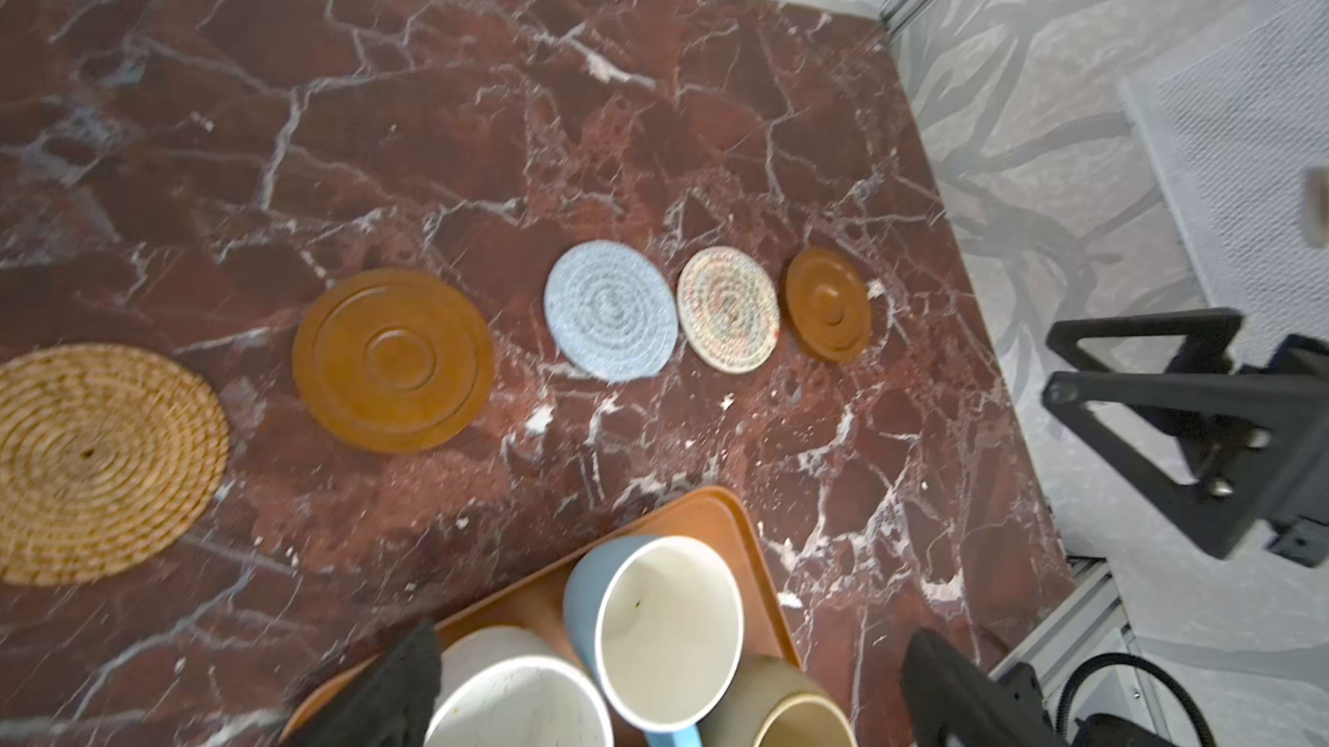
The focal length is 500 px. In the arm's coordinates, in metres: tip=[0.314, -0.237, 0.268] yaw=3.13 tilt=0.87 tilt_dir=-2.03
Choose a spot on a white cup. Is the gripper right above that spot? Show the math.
White cup: pixel (520, 730)
Spot straight below the gripper: (475, 575)
Offset right in the image ≈ 0.030 m
Offset up in the image ≈ -0.078 m
Image right, in the arm's axes = (cos(yaw), sin(yaw)) = (cos(3.13), sin(3.13)) = (-1.000, 0.012)
Image up, in the arm's axes = (-sin(yaw), cos(yaw)) = (-0.012, -1.000)
Move = offset right · image right + offset up · image up = 0.030 · (-1.000, 0.012) + (-0.078) · (-0.012, -1.000) = (-0.029, 0.078) m
Goal = tip + move = (0.314, -0.237) + (-0.029, 0.078) = (0.285, -0.159) m
Distance to move = √((-0.029)² + 0.078²) = 0.083 m
Lined up (within 0.02 m)? 0.083 ≥ 0.02, so no
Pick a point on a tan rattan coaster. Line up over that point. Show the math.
Tan rattan coaster: pixel (92, 428)
Spot straight below the gripper: (475, 575)
Offset right in the image ≈ -0.185 m
Offset up in the image ≈ 0.070 m
Image right, in the arm's axes = (cos(yaw), sin(yaw)) = (cos(3.13), sin(3.13)) = (-1.000, 0.012)
Image up, in the arm's axes = (-sin(yaw), cos(yaw)) = (-0.012, -1.000)
Move = offset right · image right + offset up · image up = -0.185 · (-1.000, 0.012) + 0.070 · (-0.012, -1.000) = (0.184, -0.072) m
Goal = tip + move = (0.314, -0.237) + (0.184, -0.072) = (0.498, -0.309) m
Distance to move = √(0.184² + (-0.072)²) = 0.198 m
Lined up to begin with (within 0.02 m)? 0.198 ≥ 0.02, so no
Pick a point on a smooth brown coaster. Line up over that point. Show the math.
Smooth brown coaster: pixel (396, 342)
Spot straight below the gripper: (475, 575)
Offset right in the image ≈ -0.061 m
Offset up in the image ≈ 0.130 m
Image right, in the arm's axes = (cos(yaw), sin(yaw)) = (cos(3.13), sin(3.13)) = (-1.000, 0.012)
Image up, in the arm's axes = (-sin(yaw), cos(yaw)) = (-0.012, -1.000)
Move = offset right · image right + offset up · image up = -0.061 · (-1.000, 0.012) + 0.130 · (-0.012, -1.000) = (0.059, -0.131) m
Goal = tip + move = (0.314, -0.237) + (0.059, -0.131) = (0.373, -0.368) m
Distance to move = √(0.059² + (-0.131)²) = 0.144 m
Lined up to begin with (within 0.02 m)? 0.144 ≥ 0.02, so no
